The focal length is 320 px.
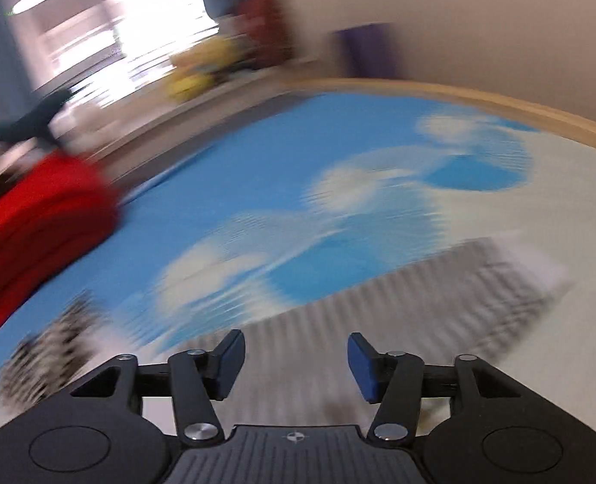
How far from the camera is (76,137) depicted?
0.76 m

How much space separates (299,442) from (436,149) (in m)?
0.57

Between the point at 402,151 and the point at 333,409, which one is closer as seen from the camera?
the point at 333,409

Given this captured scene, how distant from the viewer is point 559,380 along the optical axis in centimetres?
18.1

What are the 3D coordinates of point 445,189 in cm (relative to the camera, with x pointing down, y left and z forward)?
(-7.8, -21.1, 42.4)

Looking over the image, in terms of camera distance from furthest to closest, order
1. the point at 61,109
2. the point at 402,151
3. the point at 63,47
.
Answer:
the point at 63,47 → the point at 61,109 → the point at 402,151

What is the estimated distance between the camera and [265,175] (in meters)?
0.63

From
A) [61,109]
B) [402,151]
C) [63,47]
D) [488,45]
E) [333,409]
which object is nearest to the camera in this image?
[333,409]

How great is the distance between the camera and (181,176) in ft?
2.63

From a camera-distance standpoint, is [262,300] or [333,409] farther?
[262,300]

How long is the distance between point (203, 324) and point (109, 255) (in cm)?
37.8

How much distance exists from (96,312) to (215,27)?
163.0 centimetres

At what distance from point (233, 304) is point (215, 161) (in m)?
0.53

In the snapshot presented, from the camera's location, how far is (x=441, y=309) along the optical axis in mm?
279

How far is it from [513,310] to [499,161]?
305 millimetres

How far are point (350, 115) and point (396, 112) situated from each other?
123 mm

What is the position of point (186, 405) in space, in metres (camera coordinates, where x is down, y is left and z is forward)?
(0.037, 0.026, 0.064)

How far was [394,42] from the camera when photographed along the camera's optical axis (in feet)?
3.53

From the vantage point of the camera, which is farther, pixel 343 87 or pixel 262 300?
pixel 343 87

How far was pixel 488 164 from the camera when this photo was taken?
44.4 cm

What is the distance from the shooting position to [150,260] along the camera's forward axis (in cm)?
52.0

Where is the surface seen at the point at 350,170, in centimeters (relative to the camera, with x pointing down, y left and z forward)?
(-12.4, -9.0, 54.5)

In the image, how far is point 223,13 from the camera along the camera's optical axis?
139.9 centimetres
